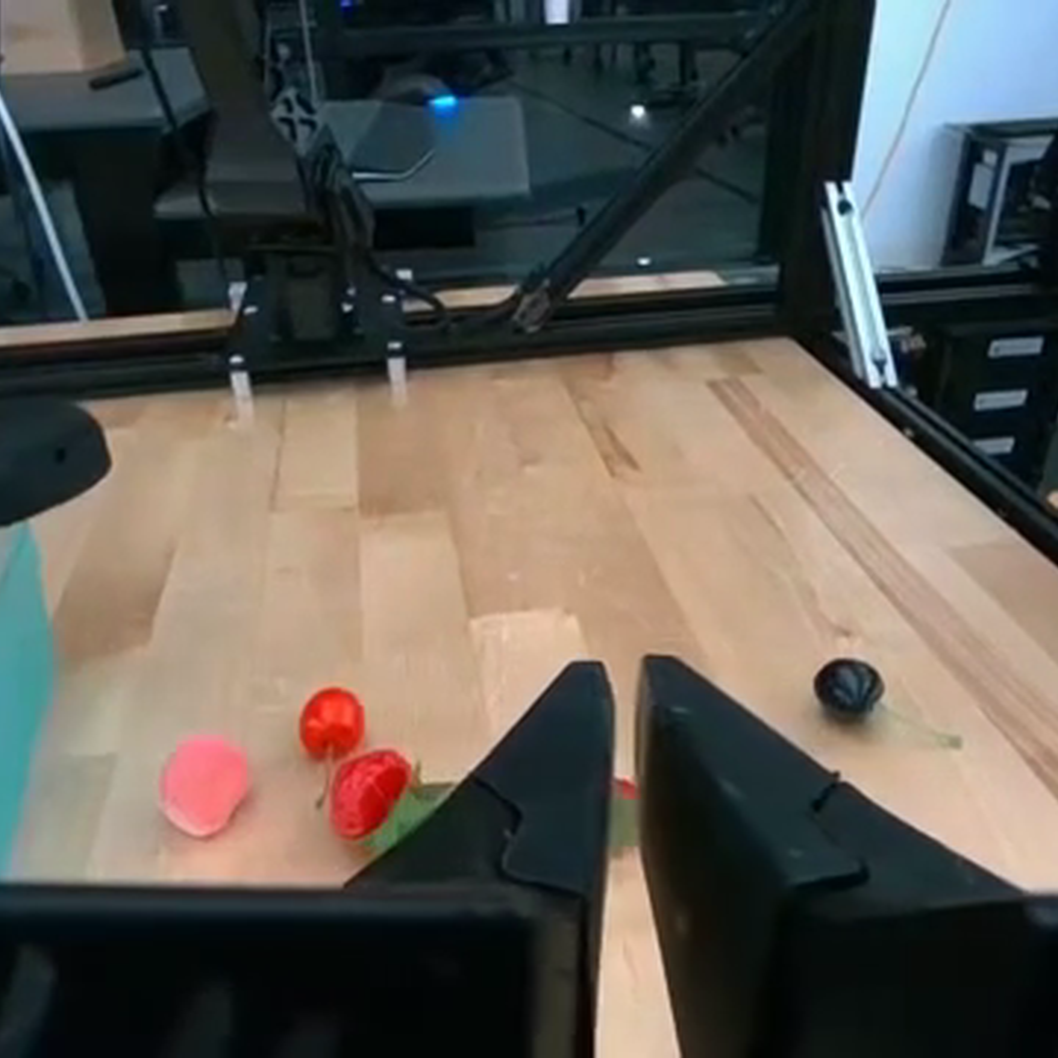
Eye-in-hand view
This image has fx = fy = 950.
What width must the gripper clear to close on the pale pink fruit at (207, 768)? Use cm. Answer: 2.9cm
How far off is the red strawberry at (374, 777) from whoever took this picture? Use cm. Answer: 30.7cm
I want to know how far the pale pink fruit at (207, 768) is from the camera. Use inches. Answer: 12.6in
